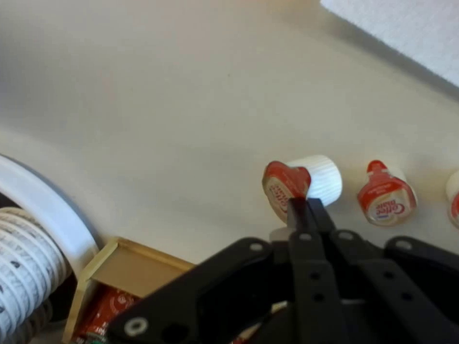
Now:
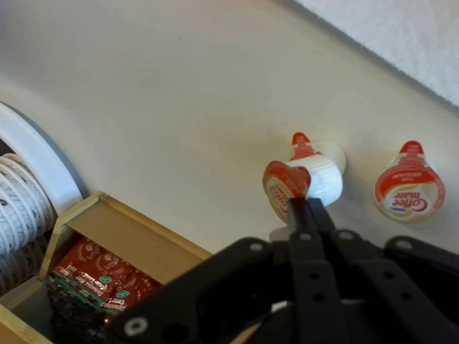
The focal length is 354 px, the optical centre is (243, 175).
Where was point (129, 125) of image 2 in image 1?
[160, 164]
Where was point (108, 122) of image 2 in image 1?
[133, 163]
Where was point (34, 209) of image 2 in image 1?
[48, 267]
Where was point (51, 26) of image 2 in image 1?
[67, 66]
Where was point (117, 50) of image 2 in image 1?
[151, 88]
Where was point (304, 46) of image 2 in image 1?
[368, 77]
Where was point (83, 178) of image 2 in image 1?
[97, 226]
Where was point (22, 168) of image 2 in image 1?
[28, 222]
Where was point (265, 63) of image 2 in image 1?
[326, 95]
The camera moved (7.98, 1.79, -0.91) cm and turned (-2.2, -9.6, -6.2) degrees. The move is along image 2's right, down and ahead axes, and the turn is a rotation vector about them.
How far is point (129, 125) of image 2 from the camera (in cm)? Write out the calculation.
Match in image 1: (160, 164)
Lens distortion: small
With the camera's turn undone = (160, 164) rotated by (2.2, 9.6, 6.2) degrees = (223, 145)
Parallax in x = 223 − 129 = 94 px
Pixels from centre = 223 − 243 = -20 px
Depth = (focal length × move right − pixels from centre × move ahead) / parallax = (354 × 7.98 − (-20) × (-0.91)) / 94 = (2824.92 − 18.2) / 94 = 2806.72 / 94 = 29.9 cm
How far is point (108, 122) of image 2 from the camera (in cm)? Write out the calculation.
Match in image 1: (133, 163)
Lens distortion: small
With the camera's turn undone = (133, 163) rotated by (2.2, 9.6, 6.2) degrees = (198, 142)
Parallax in x = 198 − 108 = 90 px
Pixels from centre = 198 − 243 = -45 px
Depth = (focal length × move right − pixels from centre × move ahead) / parallax = (354 × 7.98 − (-45) × (-0.91)) / 90 = (2824.92 − 40.95) / 90 = 2783.97 / 90 = 30.9 cm
